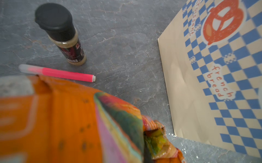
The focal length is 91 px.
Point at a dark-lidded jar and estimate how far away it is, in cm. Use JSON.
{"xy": [62, 36], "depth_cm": 13.0}
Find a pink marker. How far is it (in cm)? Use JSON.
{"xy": [59, 73], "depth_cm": 18.5}
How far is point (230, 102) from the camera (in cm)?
13.0
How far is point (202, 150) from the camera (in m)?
0.248
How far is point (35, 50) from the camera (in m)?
0.194
